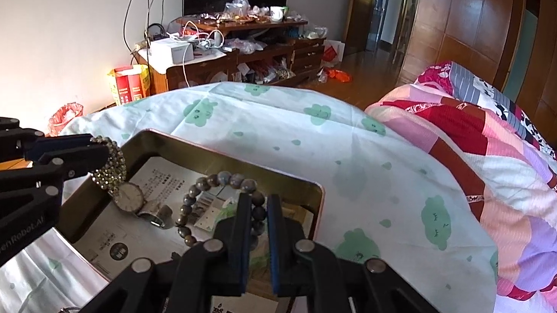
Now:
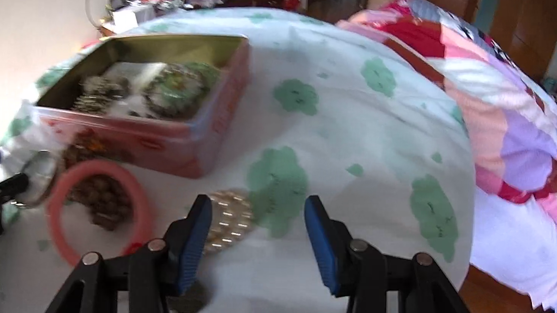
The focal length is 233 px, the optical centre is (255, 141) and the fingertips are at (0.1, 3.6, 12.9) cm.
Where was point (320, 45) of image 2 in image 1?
[383, 169]
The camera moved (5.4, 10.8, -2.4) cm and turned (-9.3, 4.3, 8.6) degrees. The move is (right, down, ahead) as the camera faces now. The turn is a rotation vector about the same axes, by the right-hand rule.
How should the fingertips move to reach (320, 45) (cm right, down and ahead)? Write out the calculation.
In image 1: (383, 169)
Lens distortion: too large to triangulate
Estimated depth ≈ 30.7 cm
Right of the camera ≈ 9.3 cm
Down from the camera ≈ -13.8 cm
Offset = (right, down, depth) - fingertips = (9.3, -13.8, 30.7) - (0.1, 3.6, 12.9) = (9.2, -17.4, 17.8) cm
Between the fingers? no
